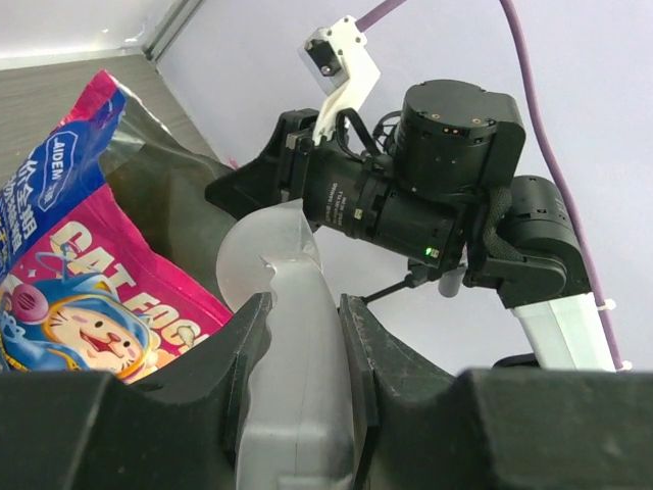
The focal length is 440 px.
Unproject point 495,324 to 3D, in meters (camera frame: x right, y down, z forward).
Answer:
(0.313, 0.147, 0.829)

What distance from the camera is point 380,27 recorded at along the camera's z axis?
27.17 inches

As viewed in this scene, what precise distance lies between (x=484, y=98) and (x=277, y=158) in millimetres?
150

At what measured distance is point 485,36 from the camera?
640mm

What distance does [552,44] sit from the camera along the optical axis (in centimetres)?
61.6

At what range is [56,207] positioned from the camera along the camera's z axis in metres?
0.29

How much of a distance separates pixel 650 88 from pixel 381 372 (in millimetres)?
705

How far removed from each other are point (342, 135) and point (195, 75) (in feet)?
2.12

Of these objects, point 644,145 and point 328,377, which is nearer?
point 328,377

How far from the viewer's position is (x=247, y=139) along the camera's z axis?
0.87m

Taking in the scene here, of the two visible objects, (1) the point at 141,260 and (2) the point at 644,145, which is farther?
(2) the point at 644,145

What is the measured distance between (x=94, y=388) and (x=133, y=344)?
0.34 m

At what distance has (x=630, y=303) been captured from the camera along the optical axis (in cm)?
71.9

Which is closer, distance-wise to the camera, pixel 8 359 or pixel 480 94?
pixel 480 94

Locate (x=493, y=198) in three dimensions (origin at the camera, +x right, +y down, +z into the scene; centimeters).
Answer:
(10.3, -2.9, 27.5)

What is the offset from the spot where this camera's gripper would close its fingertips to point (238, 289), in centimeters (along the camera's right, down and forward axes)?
(-3.0, 0.1, 4.0)

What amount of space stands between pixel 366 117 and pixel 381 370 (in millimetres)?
719

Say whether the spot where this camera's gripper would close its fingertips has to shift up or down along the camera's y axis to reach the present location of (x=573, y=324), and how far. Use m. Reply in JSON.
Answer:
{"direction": "down", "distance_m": 0.040}

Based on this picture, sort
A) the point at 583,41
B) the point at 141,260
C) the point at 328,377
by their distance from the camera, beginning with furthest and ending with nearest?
1. the point at 583,41
2. the point at 141,260
3. the point at 328,377

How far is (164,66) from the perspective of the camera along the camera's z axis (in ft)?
2.79

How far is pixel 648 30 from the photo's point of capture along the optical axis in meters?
0.57

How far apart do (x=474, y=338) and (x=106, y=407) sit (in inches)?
35.24

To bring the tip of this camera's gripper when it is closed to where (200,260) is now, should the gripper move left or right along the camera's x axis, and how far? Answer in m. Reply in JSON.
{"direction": "left", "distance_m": 0.099}

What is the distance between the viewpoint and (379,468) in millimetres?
62

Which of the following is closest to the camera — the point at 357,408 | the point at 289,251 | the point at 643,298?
the point at 357,408

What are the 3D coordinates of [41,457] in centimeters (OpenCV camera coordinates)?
(-2.0, 1.5, 2.9)

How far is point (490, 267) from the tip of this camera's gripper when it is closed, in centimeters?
17.6
